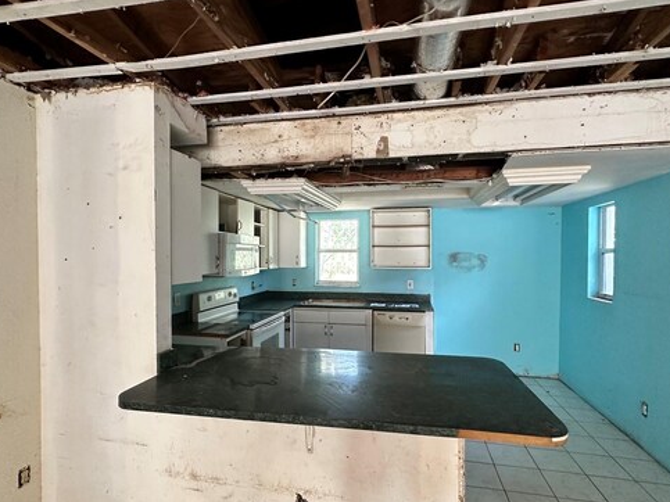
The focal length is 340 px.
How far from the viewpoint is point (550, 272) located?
170 inches

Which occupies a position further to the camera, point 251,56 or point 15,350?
point 15,350

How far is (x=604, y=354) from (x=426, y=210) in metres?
2.41

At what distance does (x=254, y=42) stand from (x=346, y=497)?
6.79ft

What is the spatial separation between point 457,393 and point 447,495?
52 centimetres

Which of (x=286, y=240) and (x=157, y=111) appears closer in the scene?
(x=157, y=111)

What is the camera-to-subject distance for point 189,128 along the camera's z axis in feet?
6.41

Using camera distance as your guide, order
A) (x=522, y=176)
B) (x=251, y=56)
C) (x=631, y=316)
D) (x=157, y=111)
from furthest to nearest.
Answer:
(x=631, y=316) > (x=522, y=176) > (x=157, y=111) > (x=251, y=56)

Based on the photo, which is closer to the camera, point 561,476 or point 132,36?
point 132,36

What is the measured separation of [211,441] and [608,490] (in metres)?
2.59

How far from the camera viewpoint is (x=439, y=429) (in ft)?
3.72

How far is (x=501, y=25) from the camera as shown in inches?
46.1

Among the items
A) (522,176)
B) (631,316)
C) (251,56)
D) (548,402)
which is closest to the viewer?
(251,56)

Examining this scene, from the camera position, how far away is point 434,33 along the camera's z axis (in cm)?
123

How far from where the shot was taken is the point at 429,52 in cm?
137

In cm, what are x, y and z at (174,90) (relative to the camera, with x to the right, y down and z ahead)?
(-86, -85, 185)

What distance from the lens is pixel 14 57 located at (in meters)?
1.61

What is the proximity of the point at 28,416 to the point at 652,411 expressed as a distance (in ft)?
13.8

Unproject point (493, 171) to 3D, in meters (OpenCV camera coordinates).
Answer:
(1.26, -0.63, 2.74)

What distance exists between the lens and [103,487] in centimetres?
181

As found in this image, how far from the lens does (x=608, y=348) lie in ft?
10.5

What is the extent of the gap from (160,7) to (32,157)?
1.20m

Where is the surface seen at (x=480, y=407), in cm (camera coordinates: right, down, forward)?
(55, 60, 128)
